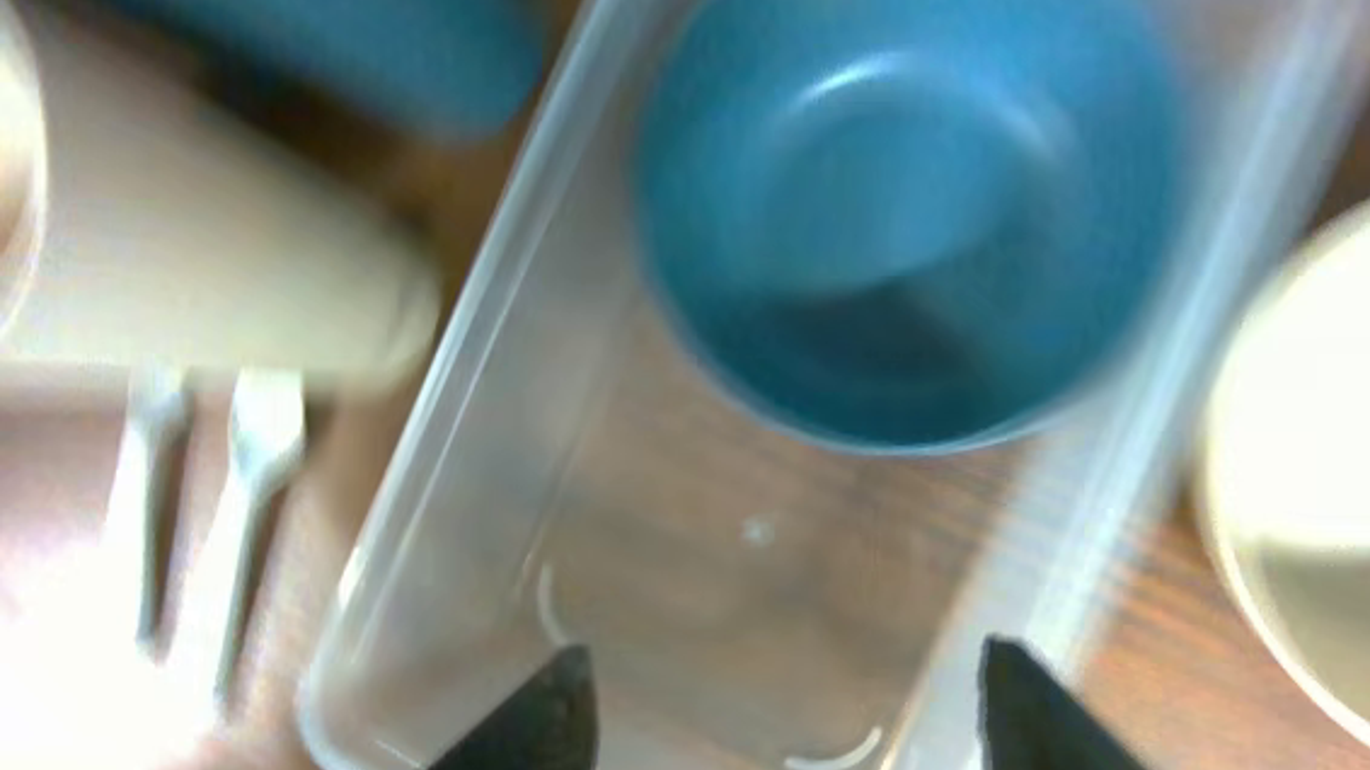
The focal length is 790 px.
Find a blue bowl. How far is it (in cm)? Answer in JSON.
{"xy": [911, 127], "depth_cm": 29.9}
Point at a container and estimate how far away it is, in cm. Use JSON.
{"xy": [783, 579], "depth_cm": 30.3}
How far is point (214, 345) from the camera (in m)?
0.229
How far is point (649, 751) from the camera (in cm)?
30.7
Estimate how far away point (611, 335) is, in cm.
31.9
